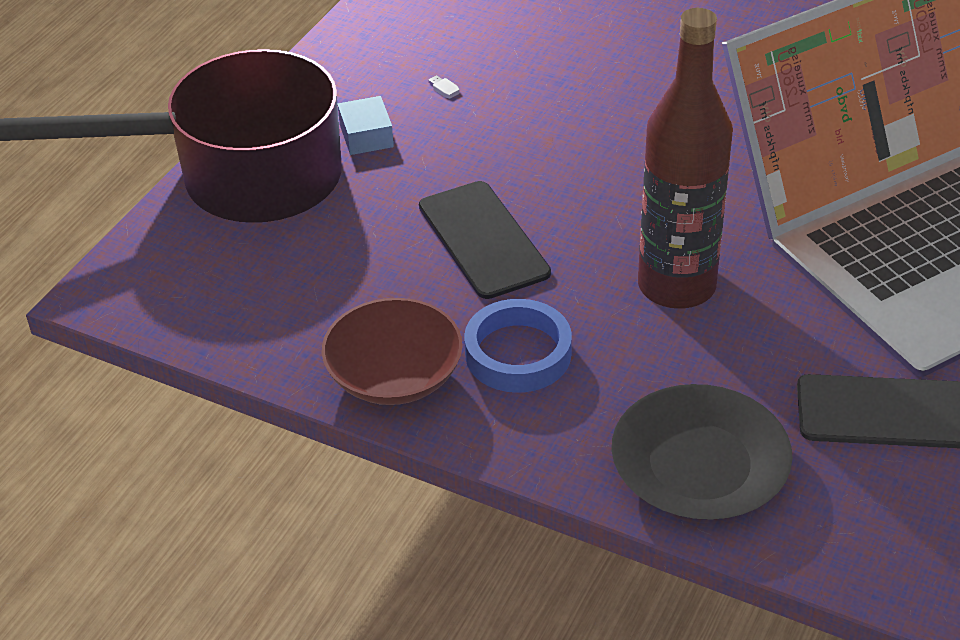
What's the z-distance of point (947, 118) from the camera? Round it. Its depth is about 1.7m.
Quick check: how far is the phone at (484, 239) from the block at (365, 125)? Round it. It comes to 0.2m.
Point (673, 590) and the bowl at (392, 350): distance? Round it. Best guess: 0.9m.
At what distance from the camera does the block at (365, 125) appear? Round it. The camera is 1.7m from the block at (365, 125).
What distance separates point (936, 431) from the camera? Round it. About 1.4m.
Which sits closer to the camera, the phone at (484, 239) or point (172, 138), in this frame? Closer: the phone at (484, 239)
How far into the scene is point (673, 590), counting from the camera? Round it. 2.3m.
